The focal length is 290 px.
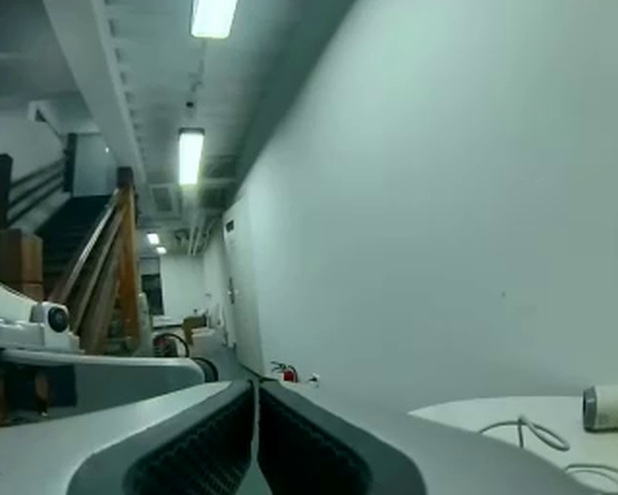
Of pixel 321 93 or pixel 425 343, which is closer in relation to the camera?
pixel 425 343

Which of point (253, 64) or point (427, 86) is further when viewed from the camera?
point (253, 64)

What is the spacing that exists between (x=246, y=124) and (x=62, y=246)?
2.483 metres

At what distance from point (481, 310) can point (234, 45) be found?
1867 mm

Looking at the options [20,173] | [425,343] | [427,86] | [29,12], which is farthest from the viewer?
[20,173]

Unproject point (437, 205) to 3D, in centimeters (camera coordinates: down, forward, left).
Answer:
(-11.9, 84.8, -38.5)

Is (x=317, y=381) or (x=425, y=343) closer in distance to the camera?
(x=425, y=343)

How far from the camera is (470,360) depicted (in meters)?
0.765

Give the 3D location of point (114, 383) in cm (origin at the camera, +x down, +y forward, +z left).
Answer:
(6.4, 10.8, 8.5)

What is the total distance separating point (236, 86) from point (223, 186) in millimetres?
1499

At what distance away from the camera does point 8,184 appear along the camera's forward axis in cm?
181.4

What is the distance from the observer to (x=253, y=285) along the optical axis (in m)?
2.548

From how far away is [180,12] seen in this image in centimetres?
119.1

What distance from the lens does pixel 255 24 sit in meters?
1.419

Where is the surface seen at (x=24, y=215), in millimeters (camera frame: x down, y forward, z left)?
(-285, 2112, 2869)

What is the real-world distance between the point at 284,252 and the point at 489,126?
1.450m

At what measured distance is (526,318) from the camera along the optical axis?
622 millimetres

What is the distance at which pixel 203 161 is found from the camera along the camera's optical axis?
2.933 metres

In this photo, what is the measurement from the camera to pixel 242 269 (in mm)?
2818

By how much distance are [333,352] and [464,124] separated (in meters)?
1.140

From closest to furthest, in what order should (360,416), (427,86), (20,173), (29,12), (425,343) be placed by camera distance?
(360,416), (427,86), (425,343), (29,12), (20,173)

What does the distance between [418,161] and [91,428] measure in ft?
3.216

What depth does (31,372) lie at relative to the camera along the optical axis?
0.096 meters
